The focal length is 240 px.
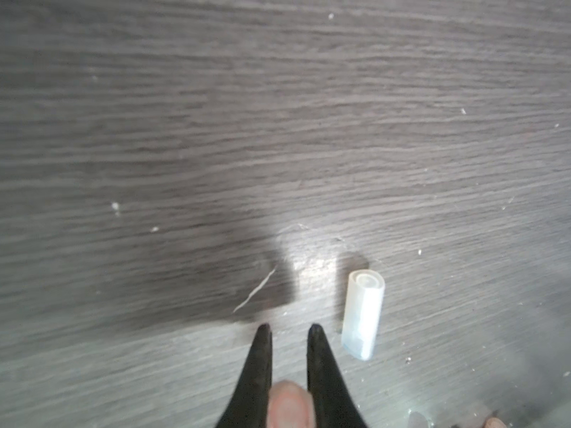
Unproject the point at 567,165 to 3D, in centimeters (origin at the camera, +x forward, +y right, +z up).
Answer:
(13.3, 16.1, 2.6)

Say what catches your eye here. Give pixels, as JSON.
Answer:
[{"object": "pinkish pen cap", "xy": [287, 404]}, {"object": "clear pen cap", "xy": [362, 313]}]

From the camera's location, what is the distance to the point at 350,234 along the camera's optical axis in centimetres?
10.4

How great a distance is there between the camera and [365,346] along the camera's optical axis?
11.0 centimetres

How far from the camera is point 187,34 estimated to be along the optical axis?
6.5cm

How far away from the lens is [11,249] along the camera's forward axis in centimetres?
7.1

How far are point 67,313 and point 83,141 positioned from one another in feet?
0.178

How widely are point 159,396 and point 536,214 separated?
217 millimetres

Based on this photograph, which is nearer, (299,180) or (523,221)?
(299,180)

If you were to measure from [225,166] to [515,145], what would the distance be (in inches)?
5.50

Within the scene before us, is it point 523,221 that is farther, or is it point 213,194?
point 523,221

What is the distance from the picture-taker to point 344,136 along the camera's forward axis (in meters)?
0.089

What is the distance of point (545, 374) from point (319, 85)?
318 mm

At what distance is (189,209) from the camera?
0.081 metres

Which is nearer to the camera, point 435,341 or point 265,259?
point 265,259

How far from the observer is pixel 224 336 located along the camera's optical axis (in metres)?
0.103

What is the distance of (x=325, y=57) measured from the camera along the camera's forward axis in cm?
7.7

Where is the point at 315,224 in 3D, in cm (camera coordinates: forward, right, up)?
(9.7, 1.2, -0.4)
